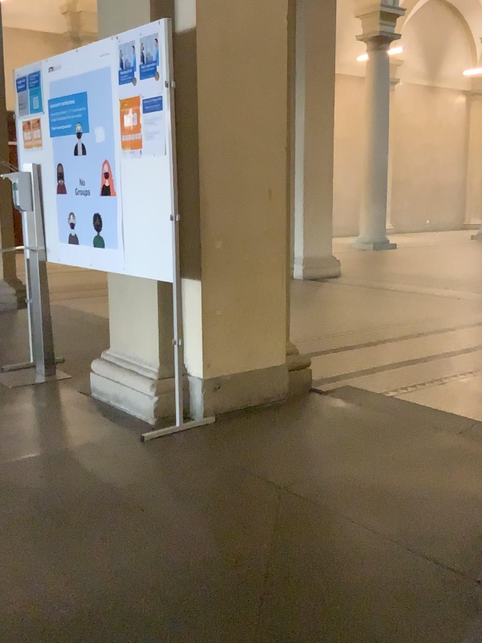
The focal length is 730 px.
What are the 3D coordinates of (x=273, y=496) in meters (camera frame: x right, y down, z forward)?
(0.13, 0.67, 2.83)

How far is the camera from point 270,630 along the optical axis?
1.97 meters

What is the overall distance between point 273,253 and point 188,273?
0.49 m

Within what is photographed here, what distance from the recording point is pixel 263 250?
390 centimetres

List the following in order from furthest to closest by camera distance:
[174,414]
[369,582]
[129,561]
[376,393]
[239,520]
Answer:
1. [376,393]
2. [174,414]
3. [239,520]
4. [129,561]
5. [369,582]

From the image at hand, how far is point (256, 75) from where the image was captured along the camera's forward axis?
145 inches

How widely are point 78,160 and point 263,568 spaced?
2686 millimetres

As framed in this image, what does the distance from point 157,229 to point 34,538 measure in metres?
1.73

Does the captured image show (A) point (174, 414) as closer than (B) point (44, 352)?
Yes

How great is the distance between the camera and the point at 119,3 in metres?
3.75

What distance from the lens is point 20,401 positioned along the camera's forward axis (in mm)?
4164

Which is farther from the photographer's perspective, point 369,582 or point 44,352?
point 44,352

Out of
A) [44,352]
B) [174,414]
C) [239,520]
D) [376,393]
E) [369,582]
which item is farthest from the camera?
[44,352]

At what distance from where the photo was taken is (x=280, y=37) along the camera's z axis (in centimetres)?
373

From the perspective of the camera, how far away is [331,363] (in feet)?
15.8

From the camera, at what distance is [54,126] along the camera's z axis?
425 centimetres

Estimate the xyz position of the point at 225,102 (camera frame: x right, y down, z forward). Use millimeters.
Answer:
(-75, -1090, 3622)

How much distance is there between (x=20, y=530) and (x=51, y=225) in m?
2.29

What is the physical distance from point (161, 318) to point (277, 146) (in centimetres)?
110

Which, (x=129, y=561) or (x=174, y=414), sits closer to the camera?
(x=129, y=561)

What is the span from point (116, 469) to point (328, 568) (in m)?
1.16

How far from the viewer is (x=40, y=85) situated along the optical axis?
437 cm

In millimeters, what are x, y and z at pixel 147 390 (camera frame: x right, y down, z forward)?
(-487, 358, 3826)
